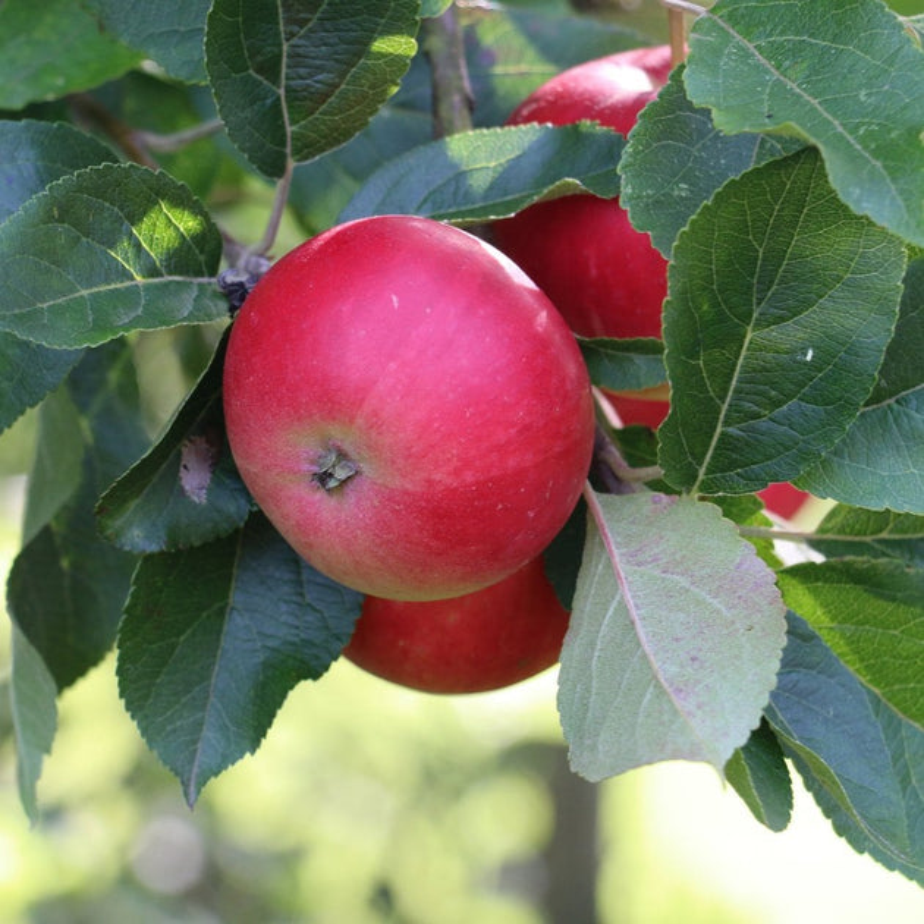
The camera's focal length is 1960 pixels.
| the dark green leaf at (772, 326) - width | 4.3 cm |
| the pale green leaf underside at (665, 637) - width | 4.1 cm |
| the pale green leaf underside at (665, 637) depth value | 37.5 cm |
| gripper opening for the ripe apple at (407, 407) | 7.5 cm |
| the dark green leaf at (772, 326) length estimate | 6.8 cm |
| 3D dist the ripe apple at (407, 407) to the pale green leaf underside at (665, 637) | 6.6 cm |
